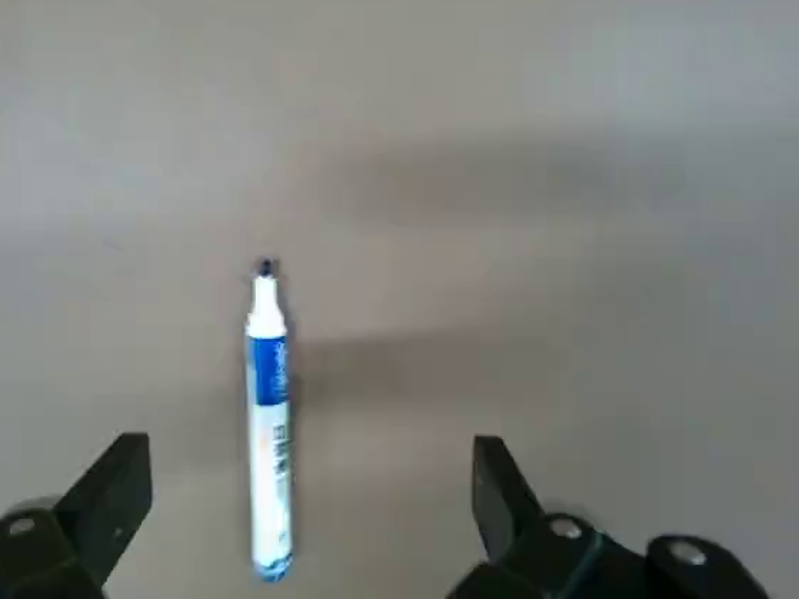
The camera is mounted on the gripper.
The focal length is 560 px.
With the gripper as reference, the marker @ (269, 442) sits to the left.
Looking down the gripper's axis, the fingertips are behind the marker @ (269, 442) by 7.5 centimeters.
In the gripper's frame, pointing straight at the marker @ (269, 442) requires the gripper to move down.
